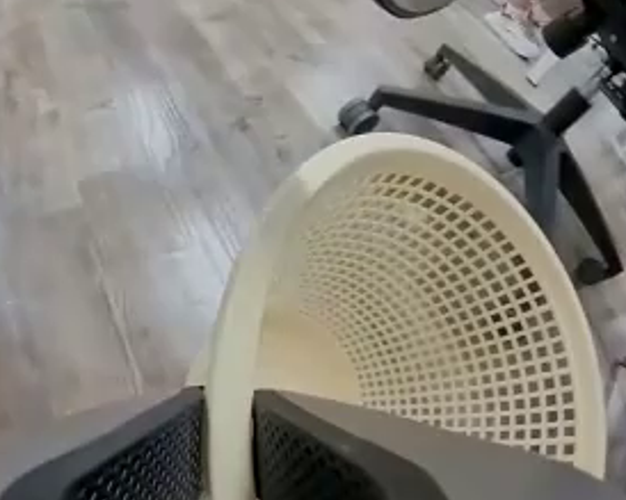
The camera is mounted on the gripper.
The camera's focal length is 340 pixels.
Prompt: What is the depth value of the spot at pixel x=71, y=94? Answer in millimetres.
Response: In this image, the depth of the spot at pixel x=71, y=94 is roughly 427 mm.

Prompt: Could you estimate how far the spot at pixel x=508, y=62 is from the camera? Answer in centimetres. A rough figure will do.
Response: From where the picture was taken, the spot at pixel x=508, y=62 is about 121 cm away.

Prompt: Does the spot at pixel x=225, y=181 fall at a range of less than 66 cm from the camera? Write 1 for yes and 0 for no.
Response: 1

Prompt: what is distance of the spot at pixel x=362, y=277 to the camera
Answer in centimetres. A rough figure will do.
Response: From the lens, the spot at pixel x=362, y=277 is about 21 cm away.

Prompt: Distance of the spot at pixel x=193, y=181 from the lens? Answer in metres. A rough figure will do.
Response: In camera coordinates, the spot at pixel x=193, y=181 has a depth of 0.45 m.

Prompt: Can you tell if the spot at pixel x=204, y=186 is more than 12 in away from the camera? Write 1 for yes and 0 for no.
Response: 1

